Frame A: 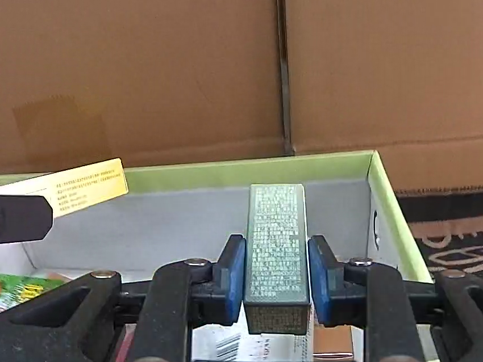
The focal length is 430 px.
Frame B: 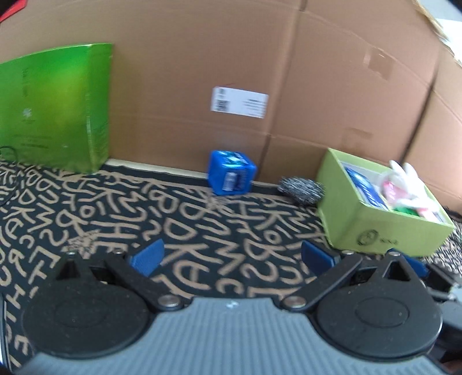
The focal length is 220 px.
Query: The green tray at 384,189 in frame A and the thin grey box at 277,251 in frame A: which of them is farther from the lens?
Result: the green tray
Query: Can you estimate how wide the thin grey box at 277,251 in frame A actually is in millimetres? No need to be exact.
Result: 18 mm
